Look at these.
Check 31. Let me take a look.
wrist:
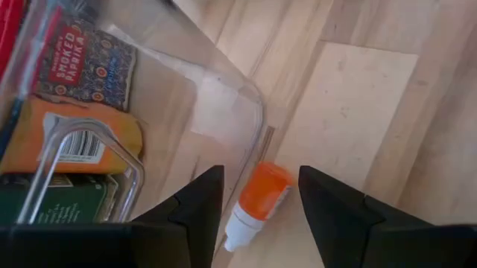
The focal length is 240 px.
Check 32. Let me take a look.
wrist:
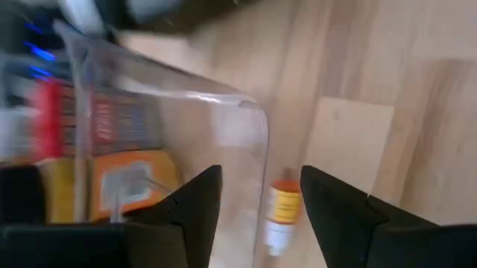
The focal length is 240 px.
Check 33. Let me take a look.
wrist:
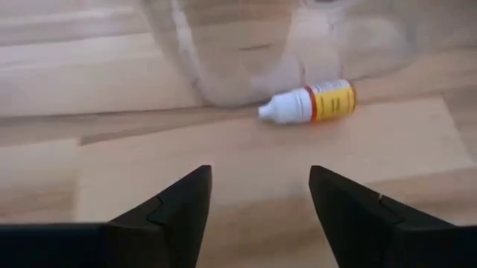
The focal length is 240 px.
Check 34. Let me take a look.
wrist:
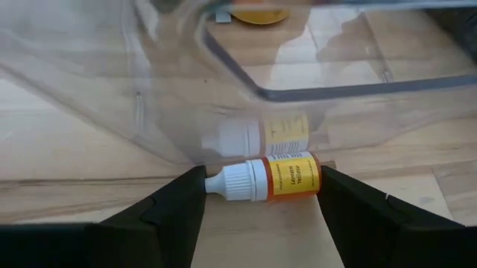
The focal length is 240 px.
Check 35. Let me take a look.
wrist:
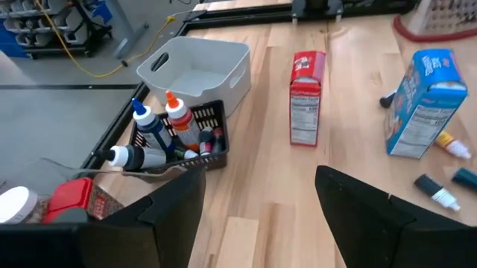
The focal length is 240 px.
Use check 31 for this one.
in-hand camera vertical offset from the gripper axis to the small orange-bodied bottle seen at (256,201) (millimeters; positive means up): -14
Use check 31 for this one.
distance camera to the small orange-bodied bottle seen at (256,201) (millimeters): 116
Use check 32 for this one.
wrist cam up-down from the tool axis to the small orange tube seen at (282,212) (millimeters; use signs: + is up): -39
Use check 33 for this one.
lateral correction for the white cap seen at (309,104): right
